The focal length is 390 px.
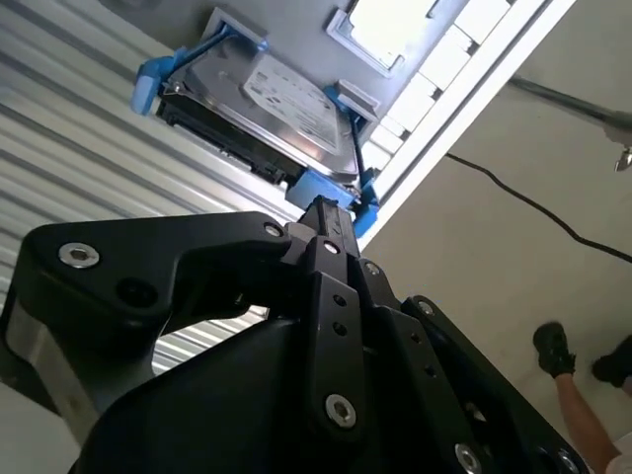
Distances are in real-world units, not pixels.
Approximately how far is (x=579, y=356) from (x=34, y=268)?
216.5cm

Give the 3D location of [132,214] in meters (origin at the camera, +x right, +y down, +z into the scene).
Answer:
(-0.173, -0.019, 0.372)

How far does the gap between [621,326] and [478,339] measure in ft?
1.979

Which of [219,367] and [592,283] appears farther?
[592,283]

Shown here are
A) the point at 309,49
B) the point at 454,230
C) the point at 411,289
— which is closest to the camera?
the point at 309,49

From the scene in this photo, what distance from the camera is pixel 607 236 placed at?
1384 mm

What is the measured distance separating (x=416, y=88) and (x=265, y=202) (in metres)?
0.164

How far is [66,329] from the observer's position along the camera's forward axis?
0.221 ft

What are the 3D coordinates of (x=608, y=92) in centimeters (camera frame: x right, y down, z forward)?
(84.5, -41.0, 111.0)

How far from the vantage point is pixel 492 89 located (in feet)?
1.010

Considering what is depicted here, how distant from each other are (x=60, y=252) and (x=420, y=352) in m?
0.076

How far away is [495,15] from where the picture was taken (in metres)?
0.281

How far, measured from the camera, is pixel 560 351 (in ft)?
5.436

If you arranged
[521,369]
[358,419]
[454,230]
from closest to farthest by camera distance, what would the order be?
[358,419] → [454,230] → [521,369]

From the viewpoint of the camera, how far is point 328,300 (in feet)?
0.301

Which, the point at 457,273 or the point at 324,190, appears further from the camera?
the point at 457,273

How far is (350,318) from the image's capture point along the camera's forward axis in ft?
0.298

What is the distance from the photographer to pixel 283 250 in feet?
0.366

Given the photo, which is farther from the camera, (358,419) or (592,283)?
(592,283)

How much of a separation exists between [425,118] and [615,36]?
1.096m

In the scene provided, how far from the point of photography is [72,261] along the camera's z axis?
6.9cm

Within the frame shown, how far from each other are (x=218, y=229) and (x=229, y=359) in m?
0.037

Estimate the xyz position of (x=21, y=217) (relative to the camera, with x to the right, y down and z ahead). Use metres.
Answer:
(-0.283, -0.017, 0.373)
